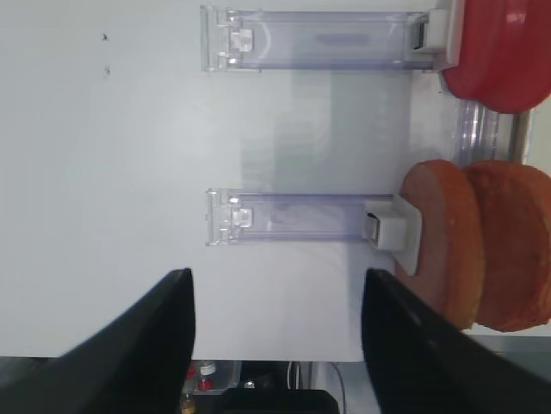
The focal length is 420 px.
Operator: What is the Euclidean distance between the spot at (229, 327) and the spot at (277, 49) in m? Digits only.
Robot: 0.198
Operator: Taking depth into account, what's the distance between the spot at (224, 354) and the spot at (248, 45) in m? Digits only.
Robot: 0.220
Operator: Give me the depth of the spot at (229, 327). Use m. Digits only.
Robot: 0.310
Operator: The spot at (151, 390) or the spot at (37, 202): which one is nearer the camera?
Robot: spot at (151, 390)
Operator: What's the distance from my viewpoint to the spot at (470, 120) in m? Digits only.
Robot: 0.278
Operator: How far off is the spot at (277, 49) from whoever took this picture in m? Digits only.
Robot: 0.270
